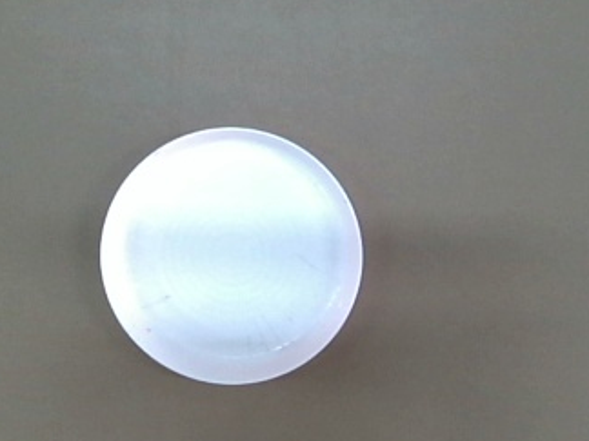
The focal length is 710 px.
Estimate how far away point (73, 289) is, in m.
0.522
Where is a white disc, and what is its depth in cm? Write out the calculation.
Pixel: (229, 249)
Edges: (139, 165), (322, 347)
Apparent span = sqrt((322 - 139)**2 + (347 - 165)**2) = 258 px
Physical span ~ 18.5 cm
Distance from the camera = focal length * physical span / apparent span = 710 * 18.5 / 258 = 50.9 cm
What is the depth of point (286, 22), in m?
0.490
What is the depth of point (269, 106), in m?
0.499
